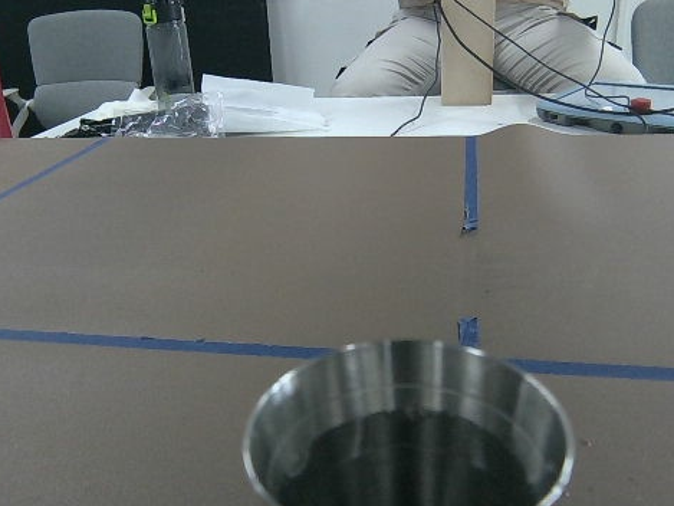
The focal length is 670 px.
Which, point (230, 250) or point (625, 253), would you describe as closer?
point (625, 253)

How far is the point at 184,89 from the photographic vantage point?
1181 millimetres

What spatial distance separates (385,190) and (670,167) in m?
0.237

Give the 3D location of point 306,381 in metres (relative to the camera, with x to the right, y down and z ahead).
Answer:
(-0.005, 0.022, 0.116)

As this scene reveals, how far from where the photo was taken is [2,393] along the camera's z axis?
0.314 metres

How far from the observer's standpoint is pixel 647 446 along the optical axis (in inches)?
10.20

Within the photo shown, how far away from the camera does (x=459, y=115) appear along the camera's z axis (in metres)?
1.186

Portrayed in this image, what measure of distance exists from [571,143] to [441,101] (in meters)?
0.659

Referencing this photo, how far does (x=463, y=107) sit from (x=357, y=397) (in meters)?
1.182

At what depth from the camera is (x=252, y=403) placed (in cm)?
29.7

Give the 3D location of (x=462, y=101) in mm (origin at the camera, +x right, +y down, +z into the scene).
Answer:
(235, -285, 1250)

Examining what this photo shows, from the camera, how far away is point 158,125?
99.4 cm

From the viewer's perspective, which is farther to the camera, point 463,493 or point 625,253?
point 625,253

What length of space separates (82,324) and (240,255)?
0.112m

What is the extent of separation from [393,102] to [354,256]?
0.938m

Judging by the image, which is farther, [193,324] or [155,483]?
[193,324]

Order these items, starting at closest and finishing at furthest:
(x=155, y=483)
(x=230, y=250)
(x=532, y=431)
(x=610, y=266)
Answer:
1. (x=532, y=431)
2. (x=155, y=483)
3. (x=610, y=266)
4. (x=230, y=250)

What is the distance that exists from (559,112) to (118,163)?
0.724 m

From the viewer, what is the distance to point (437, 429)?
0.120 meters

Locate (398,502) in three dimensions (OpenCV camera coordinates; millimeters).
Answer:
(11, 46, 125)

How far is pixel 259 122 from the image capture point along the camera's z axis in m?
1.119

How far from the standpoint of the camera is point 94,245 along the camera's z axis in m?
0.471

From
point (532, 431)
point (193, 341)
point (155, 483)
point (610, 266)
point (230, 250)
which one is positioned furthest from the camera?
point (230, 250)
